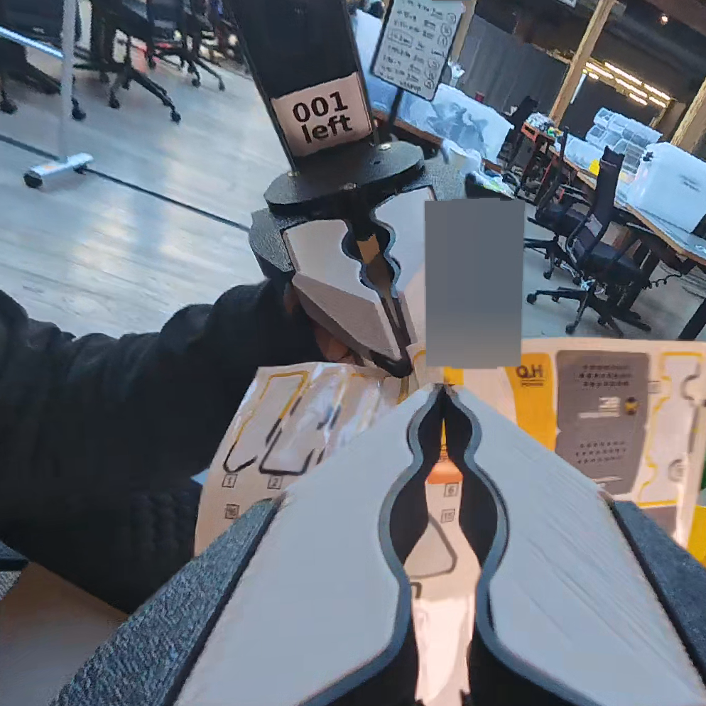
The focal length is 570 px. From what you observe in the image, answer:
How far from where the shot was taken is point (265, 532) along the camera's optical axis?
8.9 cm

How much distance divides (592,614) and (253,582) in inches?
1.84

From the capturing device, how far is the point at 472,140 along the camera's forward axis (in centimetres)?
287.6

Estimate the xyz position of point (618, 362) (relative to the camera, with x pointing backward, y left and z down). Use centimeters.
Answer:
(-18.0, -8.9, 0.4)

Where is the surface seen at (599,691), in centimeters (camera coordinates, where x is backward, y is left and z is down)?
(-5.6, -2.8, 3.9)

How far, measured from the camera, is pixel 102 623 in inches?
15.82

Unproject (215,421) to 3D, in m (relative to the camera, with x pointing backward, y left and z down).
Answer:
(-0.387, 0.084, 0.049)

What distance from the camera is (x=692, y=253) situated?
295.8 centimetres

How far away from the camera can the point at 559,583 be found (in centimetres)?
7.2

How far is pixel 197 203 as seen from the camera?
3289 mm

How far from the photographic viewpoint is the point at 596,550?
0.251 feet

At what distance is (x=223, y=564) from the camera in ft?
0.274

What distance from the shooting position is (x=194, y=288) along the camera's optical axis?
8.101ft
